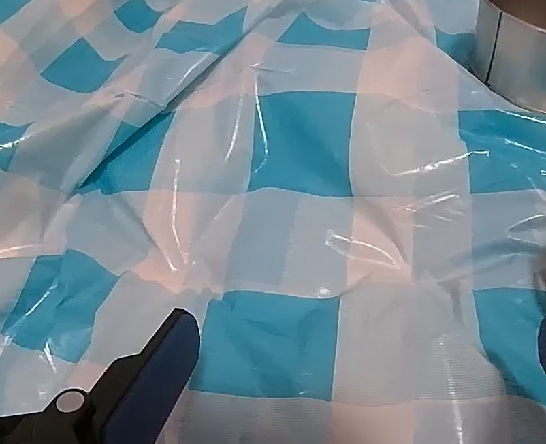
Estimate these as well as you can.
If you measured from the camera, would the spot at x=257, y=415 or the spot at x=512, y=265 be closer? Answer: the spot at x=257, y=415
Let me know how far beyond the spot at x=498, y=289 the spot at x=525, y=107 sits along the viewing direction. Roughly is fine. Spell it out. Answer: five centimetres
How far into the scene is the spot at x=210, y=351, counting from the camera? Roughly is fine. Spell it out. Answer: fifteen centimetres
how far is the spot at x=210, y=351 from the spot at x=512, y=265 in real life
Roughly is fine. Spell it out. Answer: thirteen centimetres
